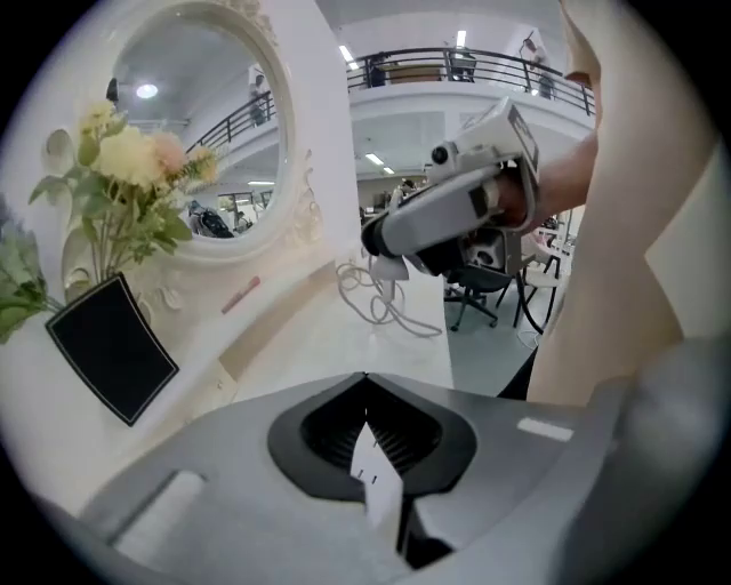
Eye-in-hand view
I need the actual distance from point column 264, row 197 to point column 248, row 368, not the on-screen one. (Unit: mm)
Straight line: 434mm.

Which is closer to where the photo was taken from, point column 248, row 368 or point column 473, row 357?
The closer one is point column 248, row 368.

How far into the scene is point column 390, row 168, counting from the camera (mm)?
Maybe 4136mm.

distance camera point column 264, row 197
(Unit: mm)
406mm, roughly.

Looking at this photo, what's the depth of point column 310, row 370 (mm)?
Maybe 251mm.

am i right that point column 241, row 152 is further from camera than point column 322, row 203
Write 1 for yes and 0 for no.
0

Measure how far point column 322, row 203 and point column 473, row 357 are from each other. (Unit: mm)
1423mm or so.

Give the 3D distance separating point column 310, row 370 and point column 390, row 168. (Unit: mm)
Somewhere around 5293mm.

